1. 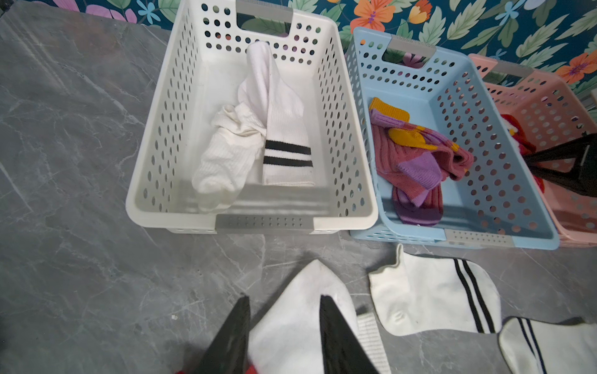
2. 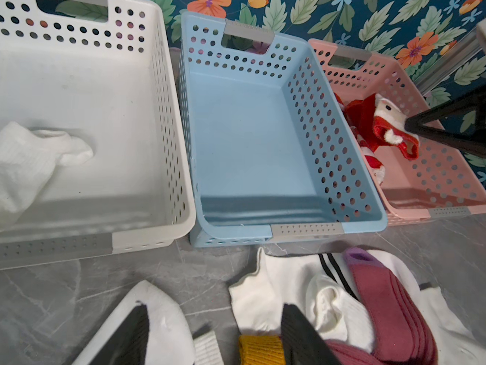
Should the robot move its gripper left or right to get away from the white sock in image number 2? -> right
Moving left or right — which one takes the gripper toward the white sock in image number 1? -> right
